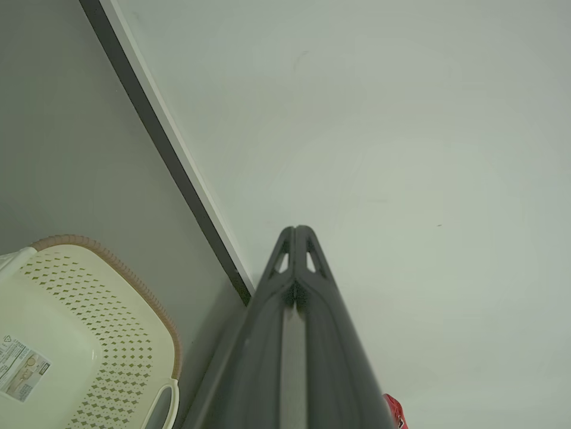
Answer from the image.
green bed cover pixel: no green bed cover in view
the spot at pixel x=102, y=348 behind the printed label at x=11, y=366 (depth): 0.096 m
camera depth of the spot at pixel x=78, y=92: 0.501 m
